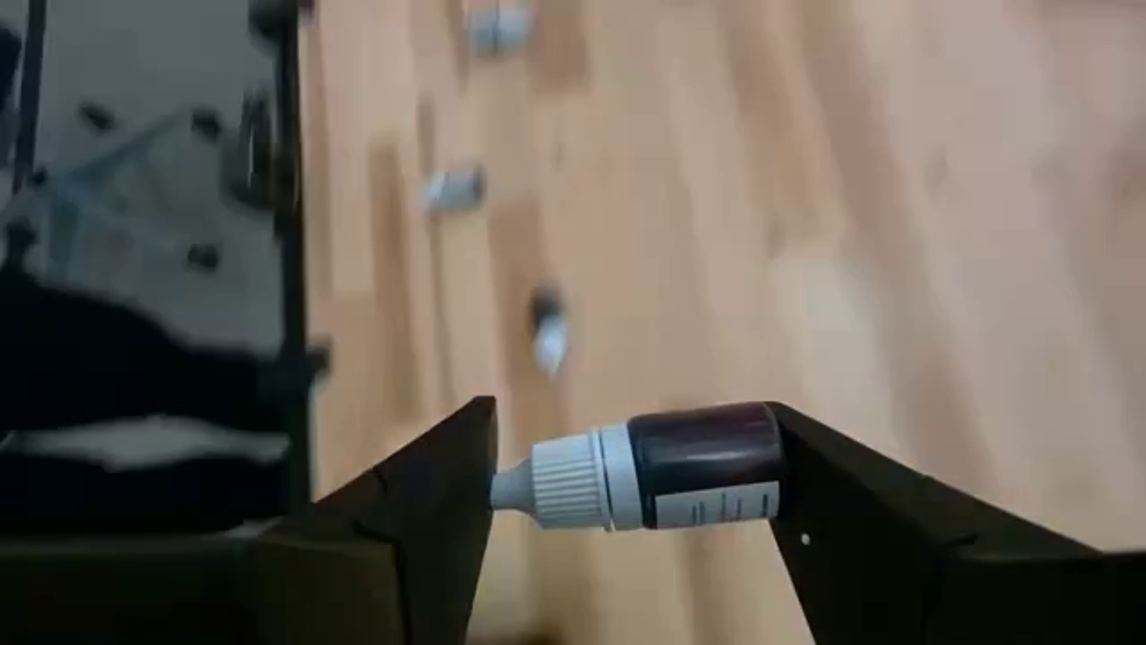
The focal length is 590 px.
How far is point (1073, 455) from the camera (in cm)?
30.1
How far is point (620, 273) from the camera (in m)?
0.375
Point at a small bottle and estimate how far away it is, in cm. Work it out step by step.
Position in the image: (674, 468)
Opposite edges: (491, 491), (783, 457)
Size in the image = sqrt((783 - 491)^2 + (491 - 457)^2) = 294 px
Physical size: about 4.6 cm
Depth = focal length * physical size / size in the image = 590 * 4.6 / 294 = 9.2 cm
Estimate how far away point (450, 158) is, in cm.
42.0
